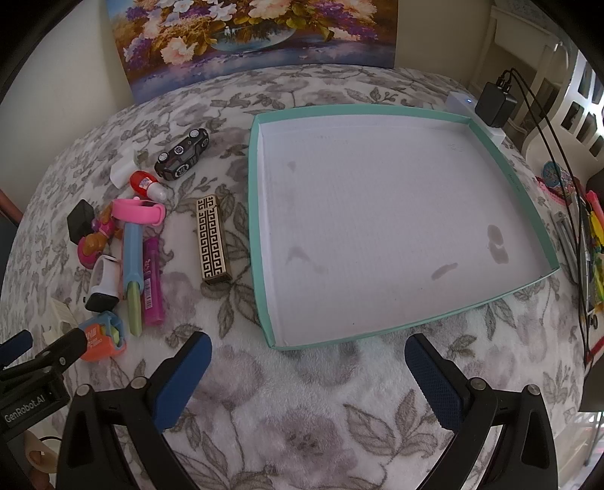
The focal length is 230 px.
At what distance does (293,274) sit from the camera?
0.17 metres

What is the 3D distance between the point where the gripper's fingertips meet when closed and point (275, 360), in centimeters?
4.4

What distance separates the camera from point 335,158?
8.45 inches

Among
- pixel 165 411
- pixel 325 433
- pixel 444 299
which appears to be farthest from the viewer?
pixel 444 299

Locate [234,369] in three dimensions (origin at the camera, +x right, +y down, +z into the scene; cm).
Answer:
(-5.1, 7.5, 15.0)

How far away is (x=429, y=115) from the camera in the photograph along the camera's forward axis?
0.705 feet

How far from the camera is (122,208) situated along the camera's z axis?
0.521 ft

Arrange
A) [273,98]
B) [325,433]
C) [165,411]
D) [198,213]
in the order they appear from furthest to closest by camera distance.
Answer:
[273,98] > [198,213] > [325,433] > [165,411]

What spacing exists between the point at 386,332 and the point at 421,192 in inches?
5.46

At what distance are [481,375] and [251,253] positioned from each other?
8.09 inches

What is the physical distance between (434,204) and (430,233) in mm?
35

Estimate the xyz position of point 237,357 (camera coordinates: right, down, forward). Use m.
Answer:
(-0.050, 0.066, 0.154)

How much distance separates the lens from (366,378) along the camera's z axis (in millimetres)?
144

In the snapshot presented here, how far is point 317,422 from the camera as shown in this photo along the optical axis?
0.437 feet

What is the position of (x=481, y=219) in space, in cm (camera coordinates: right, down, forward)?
(17.9, -4.7, 18.4)

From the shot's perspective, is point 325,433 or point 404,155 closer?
point 325,433

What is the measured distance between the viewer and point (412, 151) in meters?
0.22

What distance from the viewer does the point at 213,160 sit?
228mm

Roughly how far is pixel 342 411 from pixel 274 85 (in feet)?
1.43

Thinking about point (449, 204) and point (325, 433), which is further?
point (449, 204)

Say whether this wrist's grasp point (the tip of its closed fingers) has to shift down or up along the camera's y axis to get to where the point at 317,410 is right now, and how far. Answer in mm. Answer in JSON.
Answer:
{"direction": "down", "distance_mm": 63}

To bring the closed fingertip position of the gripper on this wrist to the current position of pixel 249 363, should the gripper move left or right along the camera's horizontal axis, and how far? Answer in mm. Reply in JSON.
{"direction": "left", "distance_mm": 41}

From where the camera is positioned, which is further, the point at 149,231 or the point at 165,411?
the point at 149,231

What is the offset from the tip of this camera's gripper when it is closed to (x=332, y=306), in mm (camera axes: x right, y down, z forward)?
(18, -7, 34)

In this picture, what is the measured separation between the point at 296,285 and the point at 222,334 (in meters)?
0.07

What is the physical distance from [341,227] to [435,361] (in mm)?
130

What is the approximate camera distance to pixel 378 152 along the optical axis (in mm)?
217
